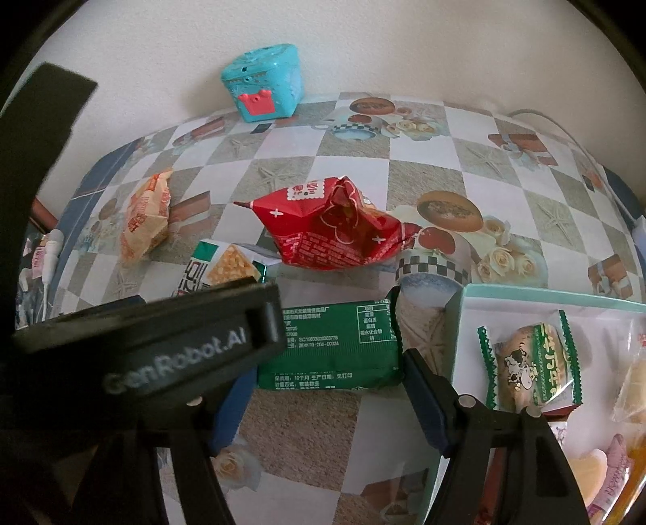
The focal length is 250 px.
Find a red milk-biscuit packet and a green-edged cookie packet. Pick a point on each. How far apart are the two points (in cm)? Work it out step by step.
Red milk-biscuit packet: at (321, 225), depth ≈ 11.5 cm
Green-edged cookie packet: at (532, 367), depth ≈ 9.5 cm
Offset in the image plane ≈ 13.5 cm
Depth offset = 11.5 − 9.5 = 2.0 cm
Straight-line distance = √(offset in the image plane² + depth offset²) = √(13.5² + 2.0²) = 13.6 cm
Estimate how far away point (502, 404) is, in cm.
9.8
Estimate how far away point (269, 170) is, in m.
0.209
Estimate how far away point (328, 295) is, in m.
0.153
